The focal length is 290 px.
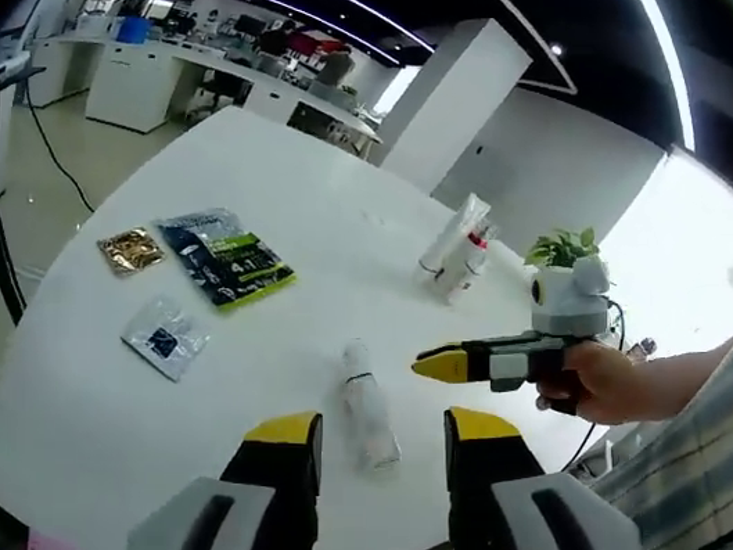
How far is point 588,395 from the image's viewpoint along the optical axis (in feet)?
0.658

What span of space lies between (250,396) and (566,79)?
3.631 meters

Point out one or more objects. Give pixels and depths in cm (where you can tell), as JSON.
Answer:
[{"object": "small pump bottle", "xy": [369, 403], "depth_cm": 23.8}, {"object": "gold sachet", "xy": [129, 248], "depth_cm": 21.9}, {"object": "green packet", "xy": [225, 259], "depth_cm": 29.5}, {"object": "small clear sachet", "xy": [165, 335]}, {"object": "white tube", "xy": [449, 234], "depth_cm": 47.6}, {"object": "white table", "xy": [298, 234], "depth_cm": 42.1}]

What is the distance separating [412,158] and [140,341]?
9.640 ft

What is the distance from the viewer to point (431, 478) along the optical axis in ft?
0.728

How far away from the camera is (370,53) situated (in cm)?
455.2

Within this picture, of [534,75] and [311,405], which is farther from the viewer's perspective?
[534,75]

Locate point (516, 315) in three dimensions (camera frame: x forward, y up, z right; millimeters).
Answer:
(722, -109, 409)

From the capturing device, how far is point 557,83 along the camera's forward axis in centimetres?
227.2

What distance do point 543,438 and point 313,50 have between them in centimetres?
527.9

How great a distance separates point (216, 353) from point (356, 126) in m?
2.537

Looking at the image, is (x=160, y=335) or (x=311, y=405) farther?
(x=311, y=405)

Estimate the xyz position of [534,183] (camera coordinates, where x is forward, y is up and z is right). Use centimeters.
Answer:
(260.2, 97.1, 174.9)

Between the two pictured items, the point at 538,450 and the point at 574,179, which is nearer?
the point at 538,450

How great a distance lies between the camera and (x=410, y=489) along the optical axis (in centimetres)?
20.4

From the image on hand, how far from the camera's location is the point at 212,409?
0.576 feet

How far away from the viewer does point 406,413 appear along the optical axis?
274 mm

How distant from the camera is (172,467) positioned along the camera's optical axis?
12.5 centimetres
